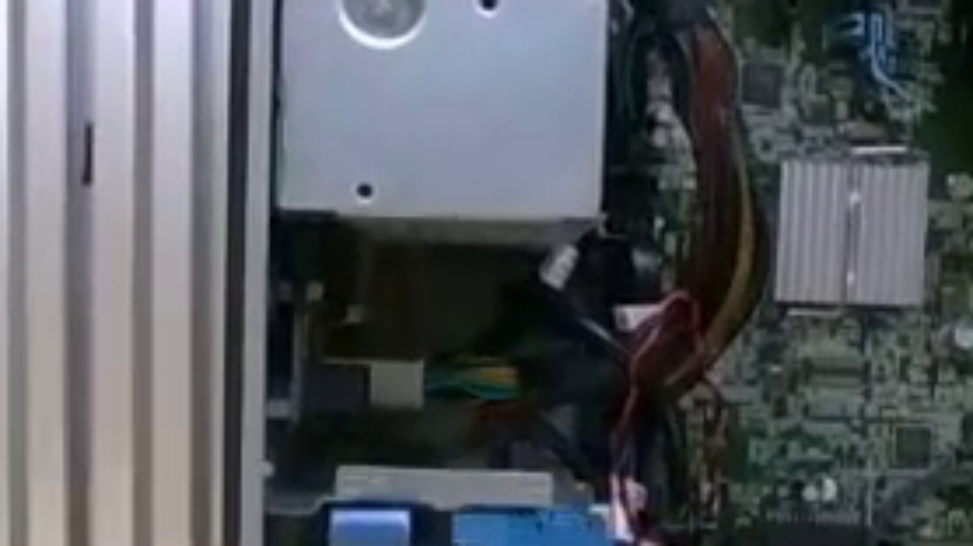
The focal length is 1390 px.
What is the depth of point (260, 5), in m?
0.26
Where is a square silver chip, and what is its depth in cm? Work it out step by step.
Position in the image: (848, 215)
Edge pixels: (775, 231), (929, 231)
Span in pixels = 929 - 775 = 154 px
Physical span ≈ 4.6 cm
Depth = focal length * physical span / span in pixels = 1390 * 4.6 / 154 = 41.5 cm
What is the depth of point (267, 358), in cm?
28.0
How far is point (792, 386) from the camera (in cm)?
41.9
